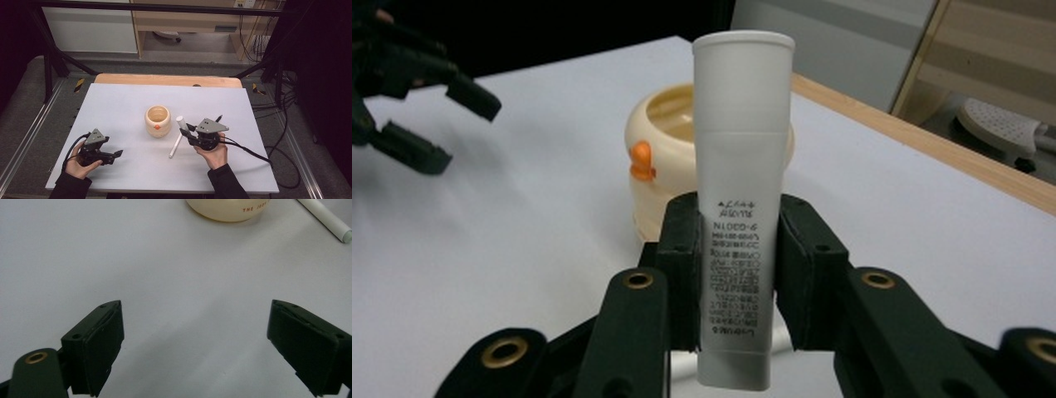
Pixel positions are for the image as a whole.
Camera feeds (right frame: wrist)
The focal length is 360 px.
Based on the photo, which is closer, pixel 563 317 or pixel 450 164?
pixel 563 317

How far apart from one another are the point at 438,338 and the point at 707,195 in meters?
0.20

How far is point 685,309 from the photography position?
0.256 ft

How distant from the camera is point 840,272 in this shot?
0.07m

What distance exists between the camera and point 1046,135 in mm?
1549

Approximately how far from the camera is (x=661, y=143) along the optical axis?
0.620 ft

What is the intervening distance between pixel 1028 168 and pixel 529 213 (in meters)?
1.78

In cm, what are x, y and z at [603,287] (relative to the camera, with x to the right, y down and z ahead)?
(-6.5, 5.8, 23.4)

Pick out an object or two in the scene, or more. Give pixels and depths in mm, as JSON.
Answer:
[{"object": "cream cup", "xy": [661, 157], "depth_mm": 188}, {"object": "white squeeze tube", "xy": [742, 164], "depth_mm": 87}]

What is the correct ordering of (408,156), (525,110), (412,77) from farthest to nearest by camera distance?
1. (525,110)
2. (412,77)
3. (408,156)

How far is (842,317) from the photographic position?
7.4 centimetres

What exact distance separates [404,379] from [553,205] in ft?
0.46

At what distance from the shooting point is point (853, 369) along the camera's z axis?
0.222 feet

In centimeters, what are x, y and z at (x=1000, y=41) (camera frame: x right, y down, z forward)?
(89.9, -47.9, 108.6)

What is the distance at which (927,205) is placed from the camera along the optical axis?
313 mm

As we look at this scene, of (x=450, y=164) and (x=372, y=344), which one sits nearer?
(x=372, y=344)

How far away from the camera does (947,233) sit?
288mm

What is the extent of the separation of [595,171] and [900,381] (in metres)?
0.31
